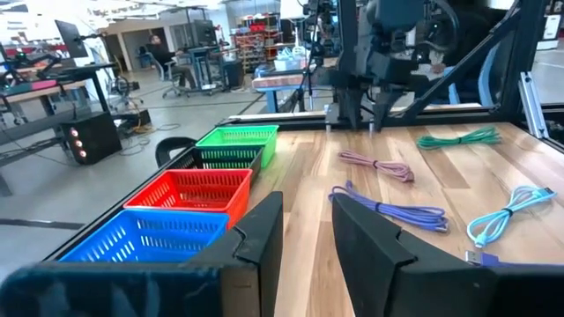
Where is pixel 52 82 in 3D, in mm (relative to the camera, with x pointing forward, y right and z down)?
(3189, -2615, -886)

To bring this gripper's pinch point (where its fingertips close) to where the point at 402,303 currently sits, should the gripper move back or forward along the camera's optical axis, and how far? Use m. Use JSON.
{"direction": "back", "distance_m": 0.052}

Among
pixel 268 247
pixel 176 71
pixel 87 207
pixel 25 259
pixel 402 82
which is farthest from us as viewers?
pixel 176 71

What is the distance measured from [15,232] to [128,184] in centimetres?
88.7

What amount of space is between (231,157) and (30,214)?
2877 mm

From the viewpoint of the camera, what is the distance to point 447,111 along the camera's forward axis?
0.783 m

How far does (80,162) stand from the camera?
342.7cm

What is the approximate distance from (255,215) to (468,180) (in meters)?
0.488

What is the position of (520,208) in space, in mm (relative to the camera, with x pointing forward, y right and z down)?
(369, 310, 62)

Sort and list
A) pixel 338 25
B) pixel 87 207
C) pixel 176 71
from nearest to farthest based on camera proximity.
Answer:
1. pixel 338 25
2. pixel 87 207
3. pixel 176 71

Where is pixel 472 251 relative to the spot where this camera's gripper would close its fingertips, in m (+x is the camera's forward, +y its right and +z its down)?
(0.206, 0.201, 0.082)

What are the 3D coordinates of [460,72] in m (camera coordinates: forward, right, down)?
(0.712, 0.444, -0.222)

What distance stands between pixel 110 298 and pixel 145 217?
1.238 feet

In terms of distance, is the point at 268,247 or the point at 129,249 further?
the point at 129,249

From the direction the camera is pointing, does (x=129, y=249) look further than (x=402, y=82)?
No

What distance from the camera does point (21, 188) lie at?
9.777 feet

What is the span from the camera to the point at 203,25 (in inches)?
186.67

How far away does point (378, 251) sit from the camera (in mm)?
67

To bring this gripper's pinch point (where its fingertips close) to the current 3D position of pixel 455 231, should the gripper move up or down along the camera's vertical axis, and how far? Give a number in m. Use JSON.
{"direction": "down", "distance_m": 0.068}

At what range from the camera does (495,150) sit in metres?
0.558

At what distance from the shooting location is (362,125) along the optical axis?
2.463ft

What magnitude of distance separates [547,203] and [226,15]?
17.175 feet

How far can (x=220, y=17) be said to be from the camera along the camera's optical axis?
15.732ft

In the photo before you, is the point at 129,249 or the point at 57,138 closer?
the point at 129,249

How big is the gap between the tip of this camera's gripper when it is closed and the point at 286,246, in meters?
0.270

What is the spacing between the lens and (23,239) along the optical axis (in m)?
2.169

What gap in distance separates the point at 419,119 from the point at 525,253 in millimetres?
510
